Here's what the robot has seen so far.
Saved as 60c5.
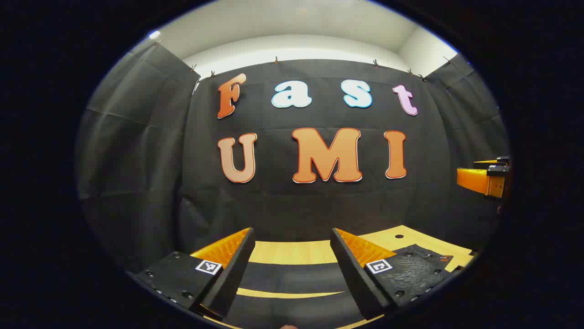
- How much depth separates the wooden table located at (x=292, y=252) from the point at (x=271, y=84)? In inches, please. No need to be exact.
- 6 inches
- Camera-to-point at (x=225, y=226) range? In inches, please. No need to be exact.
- 28 inches
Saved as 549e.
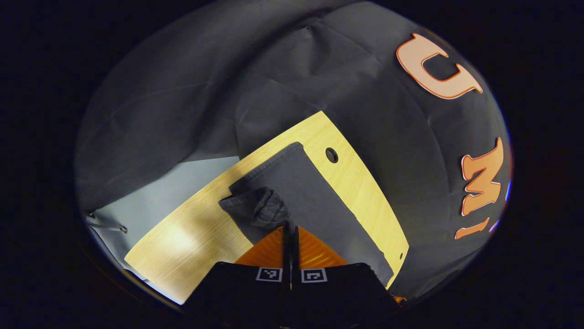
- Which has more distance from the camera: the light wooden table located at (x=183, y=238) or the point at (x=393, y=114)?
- the point at (x=393, y=114)
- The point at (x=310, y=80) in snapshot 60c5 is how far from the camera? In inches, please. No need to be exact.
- 27 inches
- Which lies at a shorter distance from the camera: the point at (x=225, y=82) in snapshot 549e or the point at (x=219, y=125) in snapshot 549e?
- the point at (x=225, y=82) in snapshot 549e
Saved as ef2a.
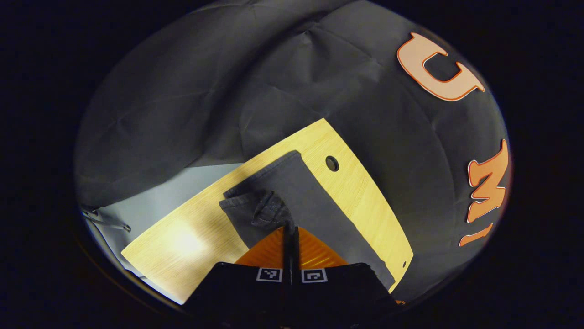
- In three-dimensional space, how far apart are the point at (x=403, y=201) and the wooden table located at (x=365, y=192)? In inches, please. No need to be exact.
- 8 inches
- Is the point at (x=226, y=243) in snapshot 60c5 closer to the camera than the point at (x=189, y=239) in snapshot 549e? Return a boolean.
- true
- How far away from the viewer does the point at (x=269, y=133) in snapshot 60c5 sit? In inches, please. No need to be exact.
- 27 inches
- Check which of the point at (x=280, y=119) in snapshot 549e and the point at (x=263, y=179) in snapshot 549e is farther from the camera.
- the point at (x=280, y=119) in snapshot 549e
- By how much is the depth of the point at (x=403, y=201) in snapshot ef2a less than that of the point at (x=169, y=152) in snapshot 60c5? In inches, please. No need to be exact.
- 6 inches
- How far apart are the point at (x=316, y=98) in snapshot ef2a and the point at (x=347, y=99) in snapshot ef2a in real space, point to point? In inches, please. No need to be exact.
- 5 inches
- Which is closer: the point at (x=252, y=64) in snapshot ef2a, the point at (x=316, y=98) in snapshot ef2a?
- the point at (x=252, y=64) in snapshot ef2a
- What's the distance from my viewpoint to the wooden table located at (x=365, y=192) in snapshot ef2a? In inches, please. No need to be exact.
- 19 inches
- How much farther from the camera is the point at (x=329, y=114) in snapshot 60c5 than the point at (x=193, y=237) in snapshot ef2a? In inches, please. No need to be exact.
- 19 inches
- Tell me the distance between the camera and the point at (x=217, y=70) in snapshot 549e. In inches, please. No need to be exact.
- 13 inches
